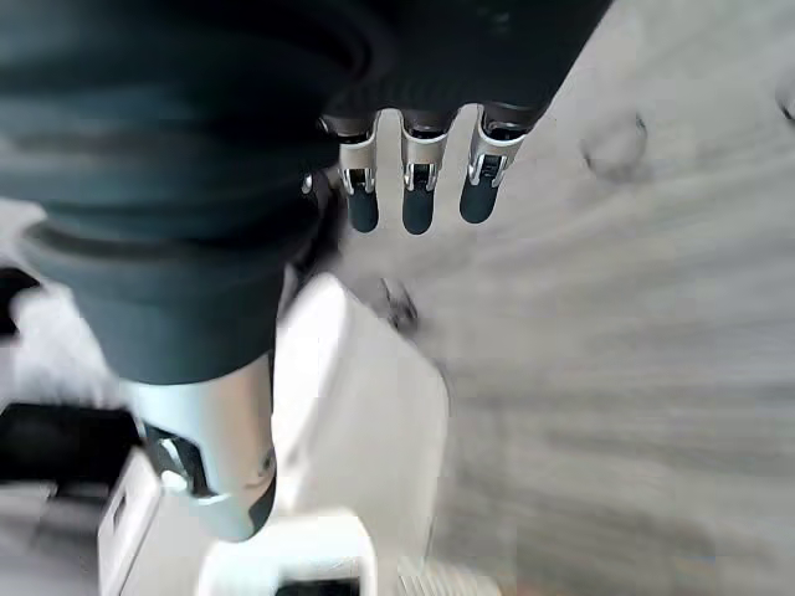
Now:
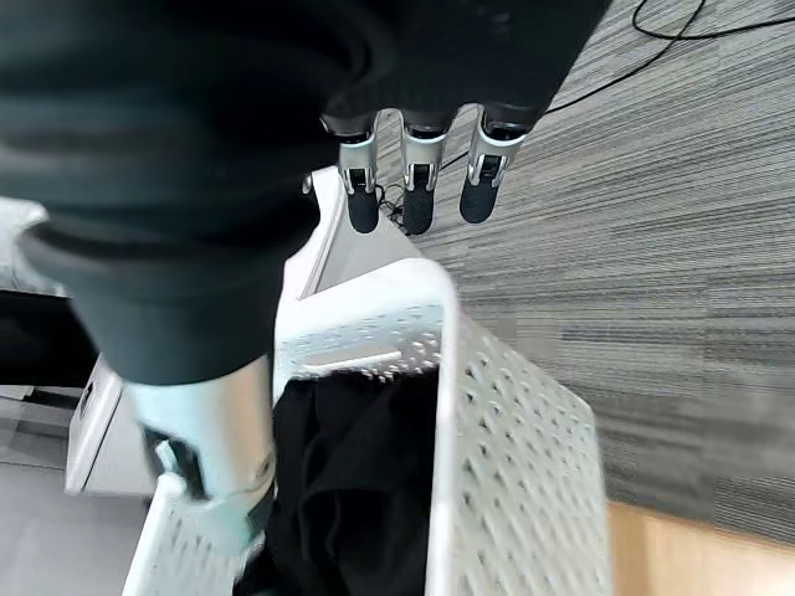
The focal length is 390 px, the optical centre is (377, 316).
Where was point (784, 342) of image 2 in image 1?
[712, 450]
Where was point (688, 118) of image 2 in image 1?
[625, 254]
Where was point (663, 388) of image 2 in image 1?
[622, 489]
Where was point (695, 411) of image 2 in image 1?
[648, 511]
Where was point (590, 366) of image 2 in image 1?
[564, 468]
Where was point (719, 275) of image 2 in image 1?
[658, 389]
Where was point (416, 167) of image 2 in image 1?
on the gripper
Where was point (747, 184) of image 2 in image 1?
[673, 312]
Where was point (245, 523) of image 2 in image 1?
on the gripper
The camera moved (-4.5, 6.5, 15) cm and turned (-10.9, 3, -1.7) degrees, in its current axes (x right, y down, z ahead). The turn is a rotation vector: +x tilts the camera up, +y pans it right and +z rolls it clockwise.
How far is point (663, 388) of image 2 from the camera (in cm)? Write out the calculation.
In image 1: (622, 489)
Lens distortion: small
Corrected for the turn = (622, 489) rotated by (10.9, -3, 1.7) degrees = (577, 409)
Disparity in x = 577 - 663 = -86 px
Pixels from centre = 577 - 377 = 200 px
Depth = (focal length · move right - pixels from centre · move ahead) / disparity = (390 · (-4.5) - 200 · 15) / (-86) = (-1755 - 3000) / (-86) = -4755 / (-86) = 55.3 cm
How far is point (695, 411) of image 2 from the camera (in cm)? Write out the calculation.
In image 1: (648, 511)
Lens distortion: small
Corrected for the turn = (648, 511) rotated by (10.9, -3, 1.7) degrees = (597, 427)
Disparity in x = 597 - 695 = -98 px
Pixels from centre = 597 - 377 = 220 px
Depth = (focal length · move right - pixels from centre · move ahead) / disparity = (390 · (-4.5) - 220 · 15) / (-98) = (-1755 - 3300) / (-98) = -5055 / (-98) = 51.6 cm
